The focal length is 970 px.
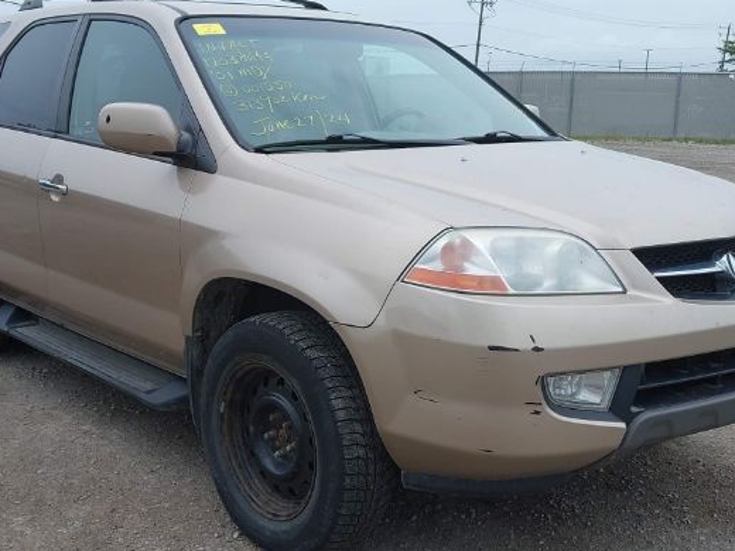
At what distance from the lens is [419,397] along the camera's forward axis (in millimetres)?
2706

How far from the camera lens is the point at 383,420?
2.79 meters

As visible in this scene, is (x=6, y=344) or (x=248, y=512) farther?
(x=6, y=344)

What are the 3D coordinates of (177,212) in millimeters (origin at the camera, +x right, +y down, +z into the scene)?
(-680, -225, 3463)

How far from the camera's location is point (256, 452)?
3.30 meters

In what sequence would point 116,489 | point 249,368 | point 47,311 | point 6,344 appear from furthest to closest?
point 6,344 → point 47,311 → point 116,489 → point 249,368

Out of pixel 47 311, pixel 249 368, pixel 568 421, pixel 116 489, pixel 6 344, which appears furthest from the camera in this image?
pixel 6 344

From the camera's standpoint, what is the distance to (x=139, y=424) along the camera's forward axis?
14.6 feet

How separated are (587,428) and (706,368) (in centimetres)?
52

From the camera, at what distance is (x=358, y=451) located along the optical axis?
286cm

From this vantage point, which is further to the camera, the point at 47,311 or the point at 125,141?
the point at 47,311

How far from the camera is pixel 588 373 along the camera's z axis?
106 inches

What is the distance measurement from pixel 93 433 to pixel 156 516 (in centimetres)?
92

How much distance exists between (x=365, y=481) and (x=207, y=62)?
1.73 m

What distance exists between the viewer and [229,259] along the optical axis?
3.20m

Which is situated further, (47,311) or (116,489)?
(47,311)

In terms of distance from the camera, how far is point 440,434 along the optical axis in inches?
107

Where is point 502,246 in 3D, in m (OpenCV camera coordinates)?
(0.38, -0.08, 2.75)

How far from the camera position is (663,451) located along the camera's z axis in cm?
417

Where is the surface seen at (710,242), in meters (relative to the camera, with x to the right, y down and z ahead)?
(1.06, -0.10, 3.05)

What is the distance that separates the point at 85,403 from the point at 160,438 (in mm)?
631

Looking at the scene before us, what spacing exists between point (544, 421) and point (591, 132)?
1072 inches

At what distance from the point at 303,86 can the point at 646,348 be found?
5.69 ft
